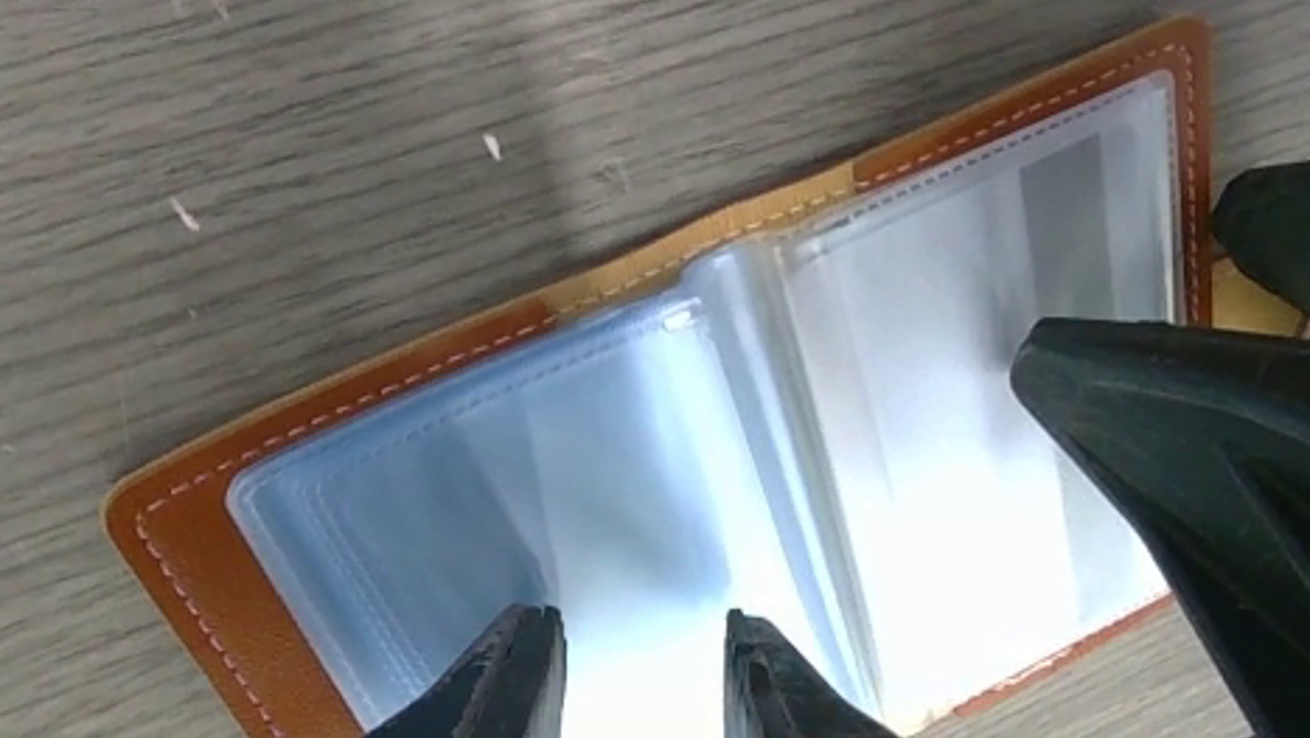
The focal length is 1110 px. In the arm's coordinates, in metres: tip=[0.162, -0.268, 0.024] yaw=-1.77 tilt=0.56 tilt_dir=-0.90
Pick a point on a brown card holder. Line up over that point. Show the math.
Brown card holder: at (172, 531)
Where the gripper would land: (611, 605)
Gap right in the image: about -0.054 m
Gap up in the image: about 0.023 m
Image right, in the arm's axes = (cos(yaw), sin(yaw)) = (cos(-1.77), sin(-1.77)) = (-0.198, -0.980)
Image up, in the arm's axes = (-sin(yaw), cos(yaw)) = (0.980, -0.198)
Move = gap right * image right + gap up * image up = -0.054 * (-0.198, -0.980) + 0.023 * (0.980, -0.198) = (0.033, 0.048) m
New position = tip + move = (0.162, -0.268) + (0.033, 0.048) = (0.195, -0.220) m
Length of the move = sqrt(0.033^2 + 0.048^2) = 0.058 m
Lined up before the move (within 0.02 m)? 0.058 >= 0.02, so no
